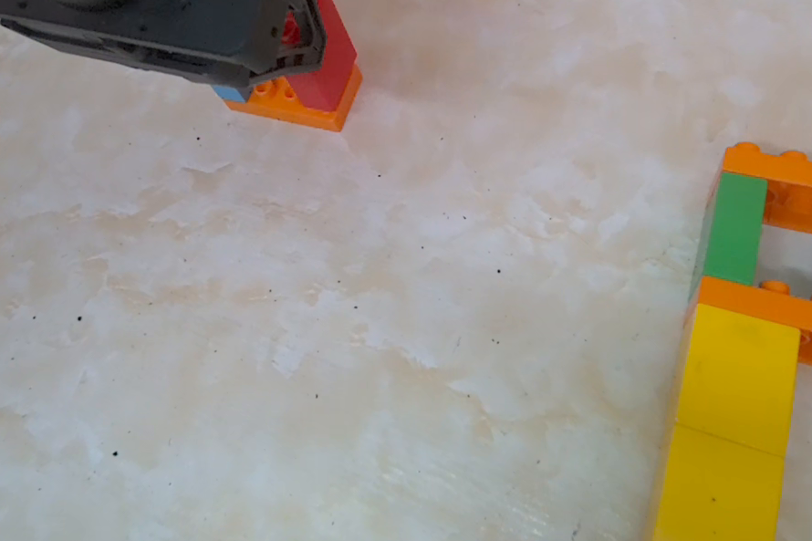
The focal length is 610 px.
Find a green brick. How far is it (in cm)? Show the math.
Location: (734, 205)
Opposite edges: (724, 279), (737, 174)
Size in the image = √((737 - 724)² + (279 - 174)²) = 106 px
True size ≈ 3.7 cm
Distance = focal length · true size / size in the image = 610 · 3.7 / 106 = 21.3 cm
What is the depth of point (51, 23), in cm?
15.2
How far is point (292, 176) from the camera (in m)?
0.29
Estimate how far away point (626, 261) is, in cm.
24.8
